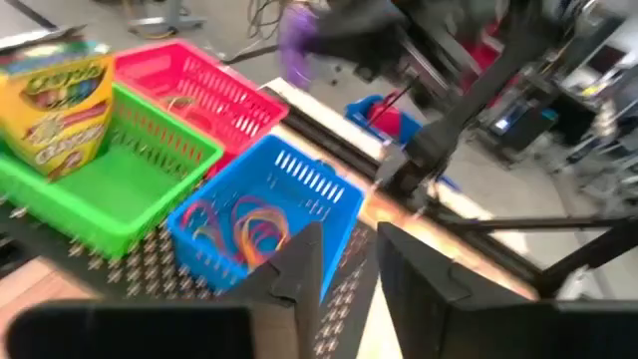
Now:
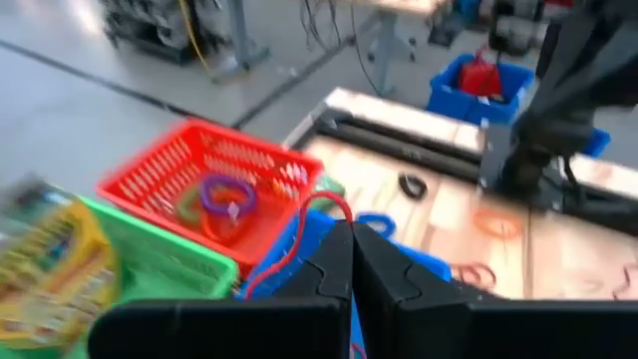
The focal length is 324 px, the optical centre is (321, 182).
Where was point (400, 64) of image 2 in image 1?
[322, 84]
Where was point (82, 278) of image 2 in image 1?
[84, 123]
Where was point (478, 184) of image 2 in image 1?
[374, 182]
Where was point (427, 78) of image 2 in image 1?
[344, 102]
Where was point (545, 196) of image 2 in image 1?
[416, 201]
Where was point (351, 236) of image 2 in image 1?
on the gripper
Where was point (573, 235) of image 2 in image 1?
[427, 232]
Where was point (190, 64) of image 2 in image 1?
[109, 4]
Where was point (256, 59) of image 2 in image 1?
[186, 27]
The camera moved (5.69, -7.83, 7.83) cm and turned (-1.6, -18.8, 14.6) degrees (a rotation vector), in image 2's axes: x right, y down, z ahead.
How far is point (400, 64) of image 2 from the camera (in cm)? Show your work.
Match in image 1: (322, 84)
Lens distortion: small
With the camera's turn undone = (322, 84) rotated by (1.6, 18.8, -14.6) degrees = (403, 59)
Parallax in y = 59 - 64 = -5 px, too small to triangulate
Estimated depth ≈ 273.4 cm
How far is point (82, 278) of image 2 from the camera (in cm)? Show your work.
Match in image 1: (84, 123)
Lens distortion: small
With the camera's turn undone = (84, 123) rotated by (1.6, 18.8, -14.6) degrees = (212, 164)
Parallax in x = 212 - 82 = 130 px
Pixels from centre = 212 - 321 = -109 px
Depth = (focal length * move right - pixels from centre * move ahead) / parallax = (324 * 5.69 - (-109) * 7.83) / 130 = (1843.56 - (-853.47)) / 130 = 2697.03 / 130 = 20.7 cm
